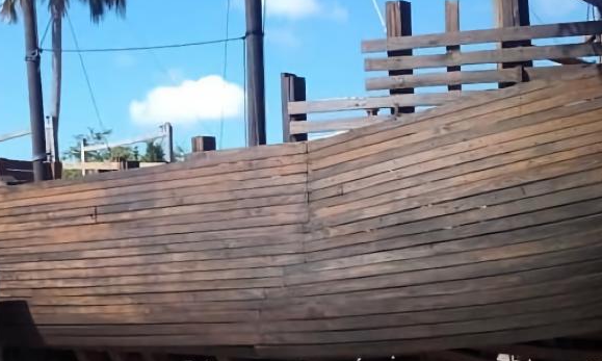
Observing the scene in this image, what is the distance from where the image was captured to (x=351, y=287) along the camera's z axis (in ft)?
21.5

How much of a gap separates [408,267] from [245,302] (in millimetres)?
1161

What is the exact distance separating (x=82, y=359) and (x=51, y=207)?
1.19 meters

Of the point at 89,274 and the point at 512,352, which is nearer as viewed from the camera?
the point at 512,352

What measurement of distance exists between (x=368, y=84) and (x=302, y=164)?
2.07 ft

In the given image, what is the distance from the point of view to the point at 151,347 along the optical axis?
7.57m

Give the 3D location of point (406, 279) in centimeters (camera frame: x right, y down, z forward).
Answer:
(58, 55, 635)

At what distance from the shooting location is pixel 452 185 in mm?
6210

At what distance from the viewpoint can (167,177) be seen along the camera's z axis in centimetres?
742

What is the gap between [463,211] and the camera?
6173 millimetres

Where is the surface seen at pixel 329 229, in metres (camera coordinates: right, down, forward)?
(0.16, 0.29, 6.65)

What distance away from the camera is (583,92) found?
5.92m

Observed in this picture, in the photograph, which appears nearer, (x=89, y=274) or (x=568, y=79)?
(x=568, y=79)

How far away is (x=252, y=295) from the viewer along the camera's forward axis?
693 centimetres

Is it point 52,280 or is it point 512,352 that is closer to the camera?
point 512,352

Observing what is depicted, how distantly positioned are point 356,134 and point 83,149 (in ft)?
14.5

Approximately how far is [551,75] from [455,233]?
989mm

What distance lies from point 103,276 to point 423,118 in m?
2.68

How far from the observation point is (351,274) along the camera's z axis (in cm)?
654

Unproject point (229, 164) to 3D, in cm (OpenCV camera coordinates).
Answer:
(-46, -10, 713)

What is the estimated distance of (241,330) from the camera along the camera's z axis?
23.0 ft
